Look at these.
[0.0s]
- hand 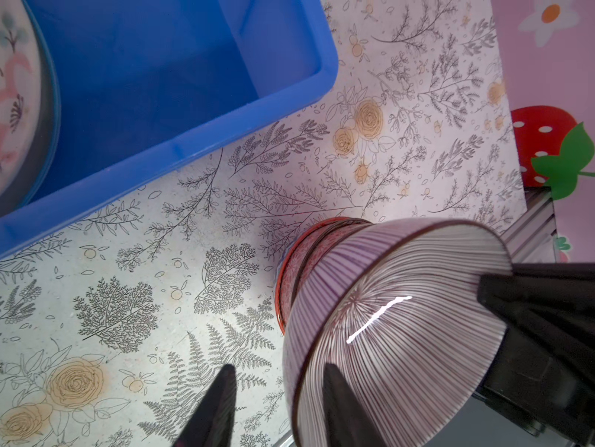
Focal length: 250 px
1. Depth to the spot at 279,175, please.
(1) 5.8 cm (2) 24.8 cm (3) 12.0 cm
2
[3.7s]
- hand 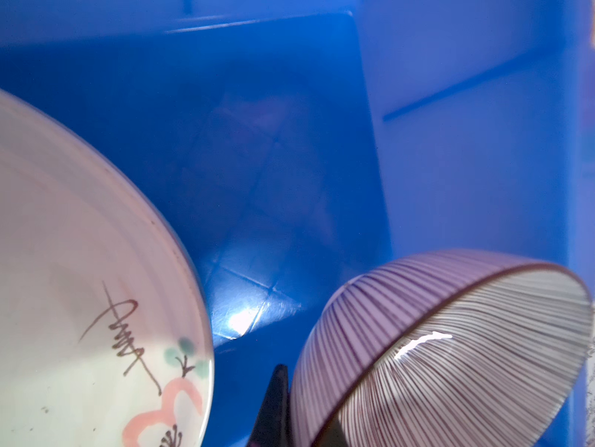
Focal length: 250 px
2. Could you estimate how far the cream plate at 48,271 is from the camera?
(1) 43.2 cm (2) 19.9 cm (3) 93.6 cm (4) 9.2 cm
4
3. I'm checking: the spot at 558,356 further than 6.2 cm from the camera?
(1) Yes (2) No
1
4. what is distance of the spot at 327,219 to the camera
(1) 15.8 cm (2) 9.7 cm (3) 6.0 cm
1
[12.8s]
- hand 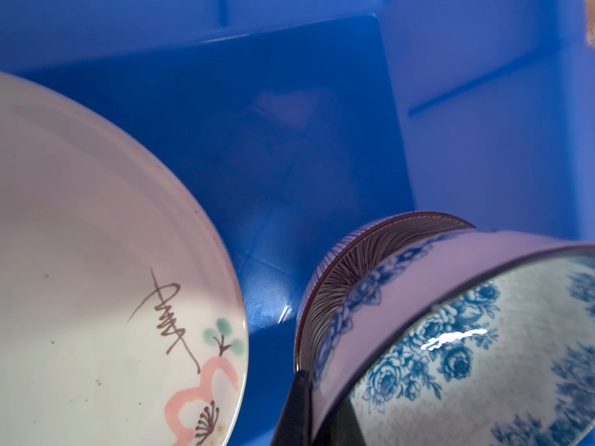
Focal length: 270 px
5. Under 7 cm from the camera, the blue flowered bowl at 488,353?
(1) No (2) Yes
1
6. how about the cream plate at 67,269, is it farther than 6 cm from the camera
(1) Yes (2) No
1
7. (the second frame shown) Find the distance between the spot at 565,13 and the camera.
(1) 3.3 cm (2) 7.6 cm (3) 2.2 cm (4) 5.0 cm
2
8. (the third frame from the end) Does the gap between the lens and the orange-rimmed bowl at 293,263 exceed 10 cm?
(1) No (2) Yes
2
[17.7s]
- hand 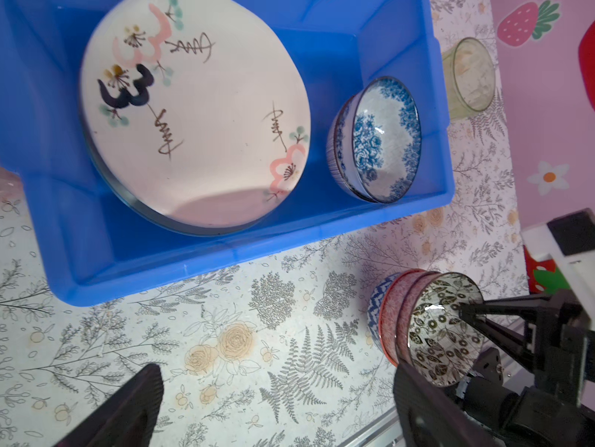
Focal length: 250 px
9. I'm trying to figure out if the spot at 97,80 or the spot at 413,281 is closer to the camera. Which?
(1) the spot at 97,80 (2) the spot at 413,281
1
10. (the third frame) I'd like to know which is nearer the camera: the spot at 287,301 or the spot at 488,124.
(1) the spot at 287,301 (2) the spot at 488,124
2
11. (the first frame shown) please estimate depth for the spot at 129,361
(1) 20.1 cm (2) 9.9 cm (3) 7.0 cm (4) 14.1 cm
1
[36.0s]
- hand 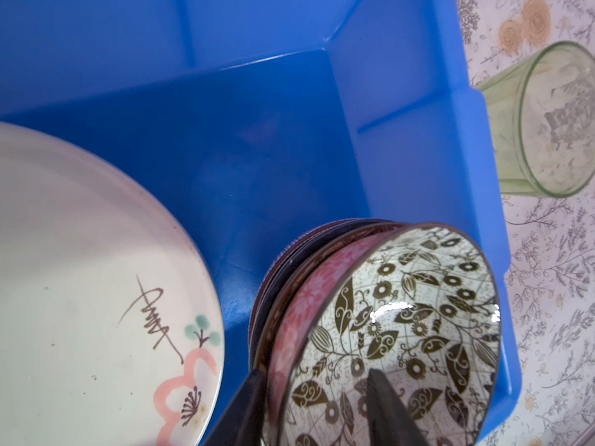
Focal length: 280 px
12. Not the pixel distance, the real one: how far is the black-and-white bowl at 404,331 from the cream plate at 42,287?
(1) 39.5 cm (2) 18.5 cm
2
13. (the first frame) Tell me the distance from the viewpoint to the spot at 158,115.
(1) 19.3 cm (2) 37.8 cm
1
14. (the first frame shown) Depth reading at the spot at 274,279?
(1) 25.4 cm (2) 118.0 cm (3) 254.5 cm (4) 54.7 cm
1
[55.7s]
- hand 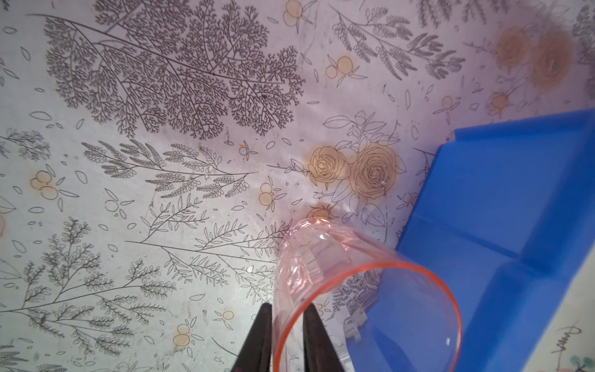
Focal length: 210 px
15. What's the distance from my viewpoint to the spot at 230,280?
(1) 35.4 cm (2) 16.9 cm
2
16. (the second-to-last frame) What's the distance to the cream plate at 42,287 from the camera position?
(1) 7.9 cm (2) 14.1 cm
2
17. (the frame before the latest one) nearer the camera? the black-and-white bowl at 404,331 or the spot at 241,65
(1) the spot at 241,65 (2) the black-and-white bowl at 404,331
2
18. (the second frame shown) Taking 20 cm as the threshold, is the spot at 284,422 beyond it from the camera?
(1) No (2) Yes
1
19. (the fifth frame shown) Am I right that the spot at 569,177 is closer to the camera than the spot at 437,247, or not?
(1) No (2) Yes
1
